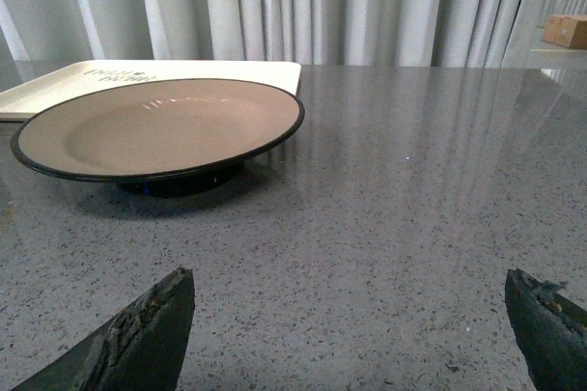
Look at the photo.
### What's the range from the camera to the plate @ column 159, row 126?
384 mm.

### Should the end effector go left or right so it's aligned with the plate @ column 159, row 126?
I'm going with left.

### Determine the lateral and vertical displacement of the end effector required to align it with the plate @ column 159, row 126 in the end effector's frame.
Move the gripper 159 mm left and 65 mm down.

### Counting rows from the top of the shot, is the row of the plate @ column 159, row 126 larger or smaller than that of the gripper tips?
The row number is smaller for the plate @ column 159, row 126.

